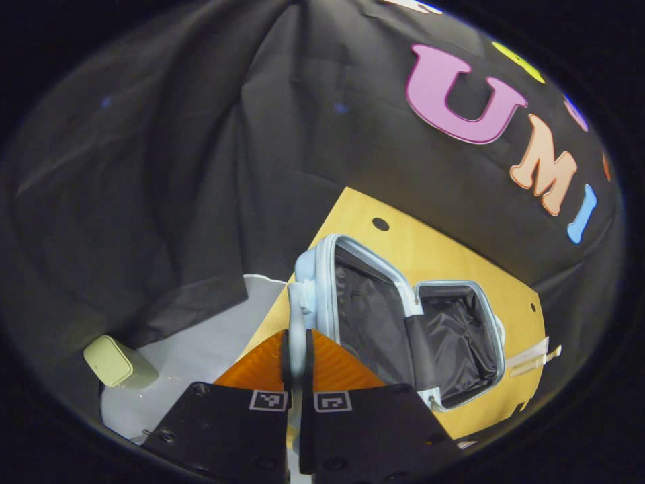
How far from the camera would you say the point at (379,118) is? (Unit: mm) Approx. 467 millimeters.
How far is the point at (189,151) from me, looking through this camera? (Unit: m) Approx. 0.409 meters.
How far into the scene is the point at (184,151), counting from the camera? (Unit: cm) Approx. 39.6 centimeters.
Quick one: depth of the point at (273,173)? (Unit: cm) Approx. 64.0 centimeters.
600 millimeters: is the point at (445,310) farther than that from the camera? No.
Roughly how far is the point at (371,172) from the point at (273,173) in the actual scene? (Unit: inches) Approx. 12.1 inches.
